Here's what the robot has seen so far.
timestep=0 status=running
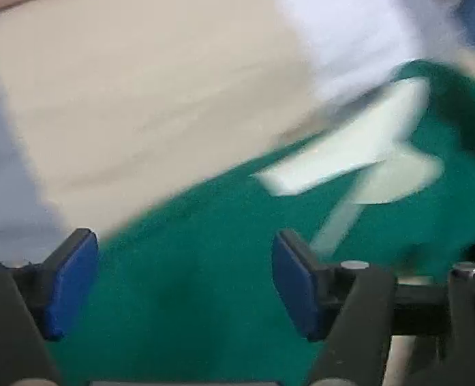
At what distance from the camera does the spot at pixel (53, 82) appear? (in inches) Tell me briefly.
Around 9.4 inches.
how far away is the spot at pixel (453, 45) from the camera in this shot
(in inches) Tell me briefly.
Somewhere near 21.5 inches.
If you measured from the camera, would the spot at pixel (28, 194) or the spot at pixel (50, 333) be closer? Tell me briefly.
The spot at pixel (50, 333) is closest.
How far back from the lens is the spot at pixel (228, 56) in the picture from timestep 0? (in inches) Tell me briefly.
About 11.9 inches from the camera.
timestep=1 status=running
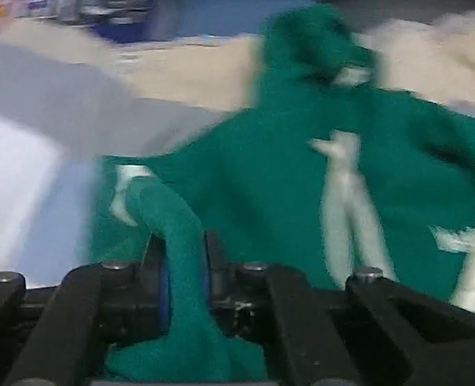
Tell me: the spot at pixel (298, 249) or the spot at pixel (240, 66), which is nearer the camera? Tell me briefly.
It looks like the spot at pixel (298, 249) is nearer.
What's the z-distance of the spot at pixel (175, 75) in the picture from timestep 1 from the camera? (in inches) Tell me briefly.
Somewhere near 30.7 inches.
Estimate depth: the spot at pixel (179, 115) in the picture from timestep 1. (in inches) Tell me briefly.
Roughly 28.0 inches.
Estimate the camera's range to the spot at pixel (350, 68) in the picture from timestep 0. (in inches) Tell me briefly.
I'd estimate 15.2 inches.
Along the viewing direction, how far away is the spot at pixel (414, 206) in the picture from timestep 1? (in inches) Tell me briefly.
The spot at pixel (414, 206) in the picture from timestep 1 sits about 21.5 inches away.
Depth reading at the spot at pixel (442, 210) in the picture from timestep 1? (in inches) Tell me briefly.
Approximately 21.3 inches.
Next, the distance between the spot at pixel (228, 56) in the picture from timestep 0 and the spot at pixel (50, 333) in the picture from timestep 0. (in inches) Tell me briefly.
It comes to 9.4 inches.
